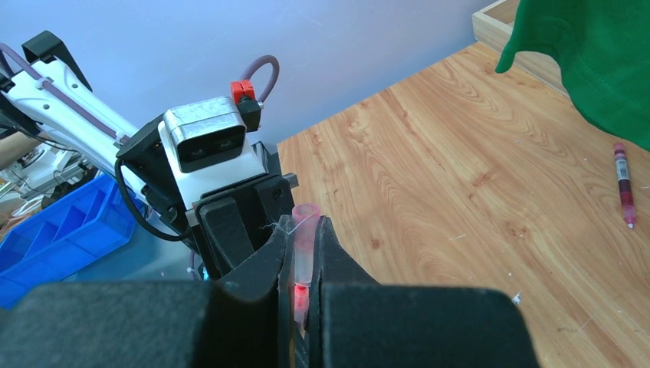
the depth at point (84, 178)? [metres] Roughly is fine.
Depth: 1.12 metres.

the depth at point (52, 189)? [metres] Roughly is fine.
Depth: 1.20 metres.

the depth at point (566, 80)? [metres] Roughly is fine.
Depth: 0.22 metres.

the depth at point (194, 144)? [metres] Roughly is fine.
Depth: 0.19 metres.

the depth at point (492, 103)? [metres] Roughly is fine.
Depth: 0.53 metres.

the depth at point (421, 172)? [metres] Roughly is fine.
Depth: 0.50 metres.

